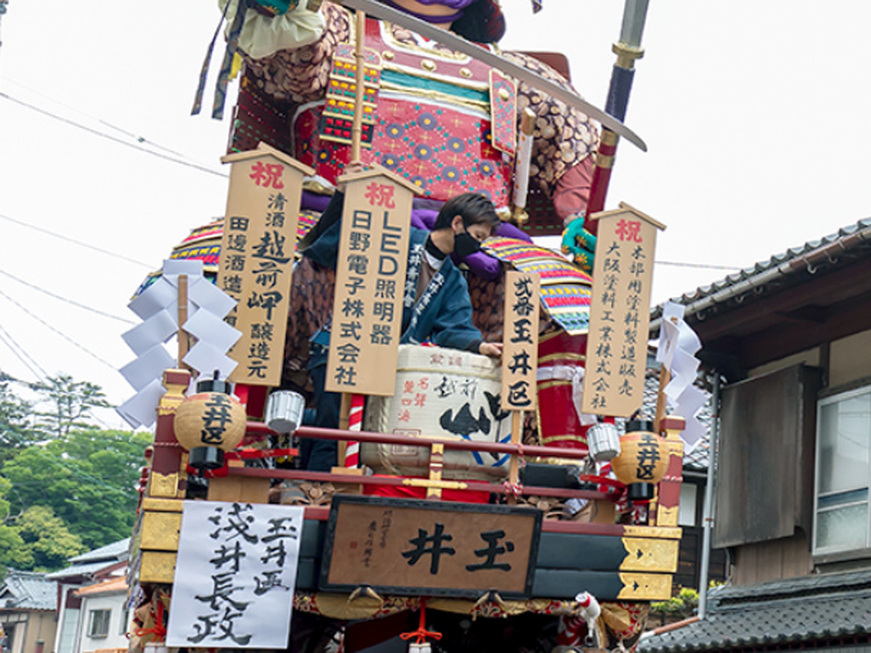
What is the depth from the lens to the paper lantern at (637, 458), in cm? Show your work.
Edge pixels: (611, 461), (669, 461)
Real size parallel to the image plane: about 29.7 cm
Apparent size = 669 - 611 = 58 px
Focal length: about 1420 px
Distance = focal length * real size / apparent size = 1420 * 29.7 / 58 = 727.1 cm
